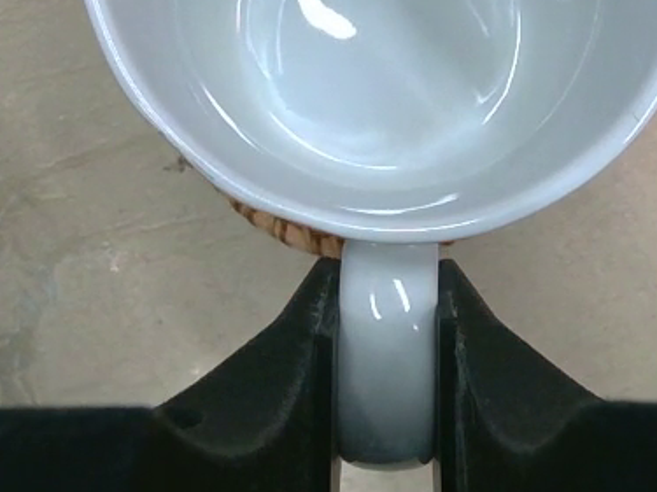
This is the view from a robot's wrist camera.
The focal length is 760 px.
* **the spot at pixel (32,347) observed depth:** 217mm
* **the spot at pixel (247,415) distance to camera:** 77mm
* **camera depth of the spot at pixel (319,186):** 118mm
